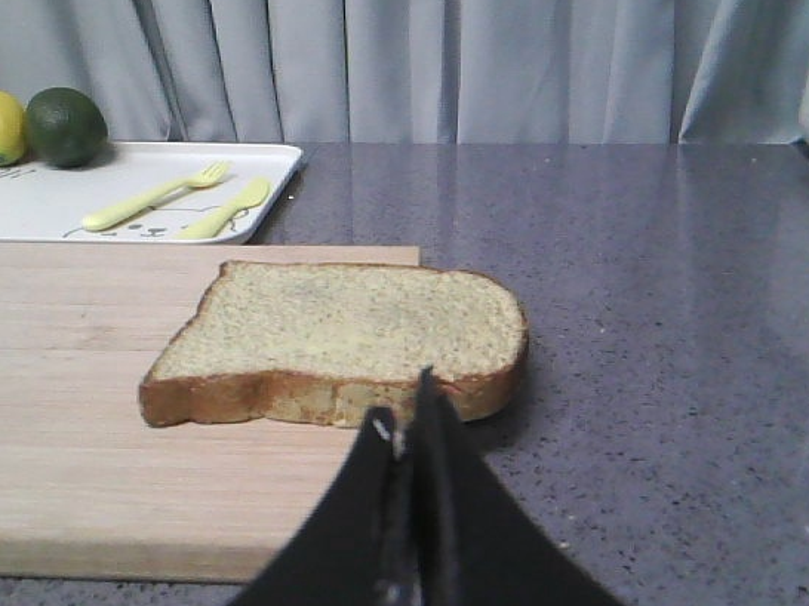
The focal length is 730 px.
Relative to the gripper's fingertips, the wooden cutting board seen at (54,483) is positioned 114 millimeters left, 79 millimeters down and 97 millimeters forward.
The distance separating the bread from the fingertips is 175 millimeters.
